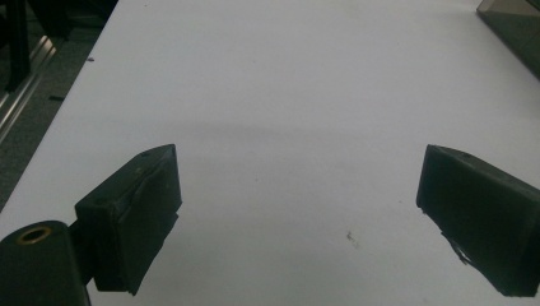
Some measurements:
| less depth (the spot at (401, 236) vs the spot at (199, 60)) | spot at (401, 236) |
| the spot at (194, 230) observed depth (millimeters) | 128 |
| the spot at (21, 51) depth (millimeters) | 1051 |
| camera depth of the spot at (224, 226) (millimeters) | 131 |
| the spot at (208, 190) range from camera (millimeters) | 141 |
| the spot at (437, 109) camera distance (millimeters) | 203 |
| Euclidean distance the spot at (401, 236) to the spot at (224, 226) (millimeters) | 89 |
